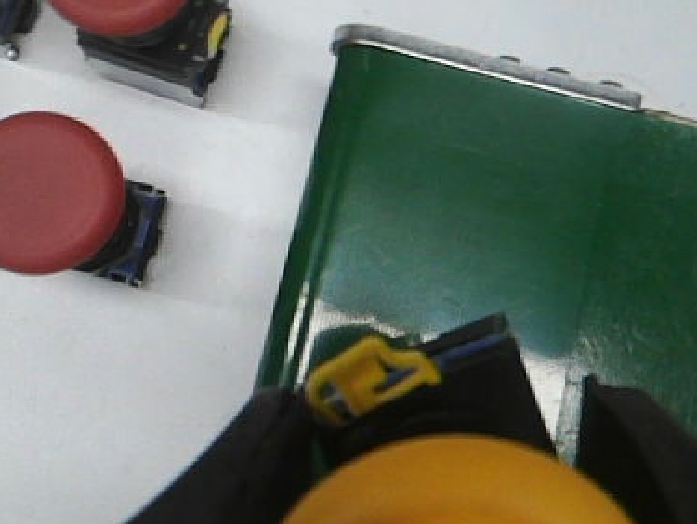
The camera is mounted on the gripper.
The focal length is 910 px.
### How far back from the lens is the spot at pixel (2, 80) in centimeters?
29.9 cm

### does the spot at pixel (88, 461) sit further than 43 cm away from the lens
Write 1 for yes and 0 for no.
0

### How far off is the spot at pixel (186, 409) from the spot at pixel (636, 259) in centimeters?
14.6 cm

### Camera distance of the spot at pixel (636, 259) in centimeters?
22.9 cm

### The spot at pixel (443, 259) and the spot at pixel (389, 391): which one is nearer to the camera?
The spot at pixel (389, 391)

### Guess how far the spot at pixel (385, 10) is from the lens. Use centimeters.
30.6 cm

### distance from the spot at pixel (88, 461) to the spot at pixel (385, 10) in centimeters?
17.1 cm

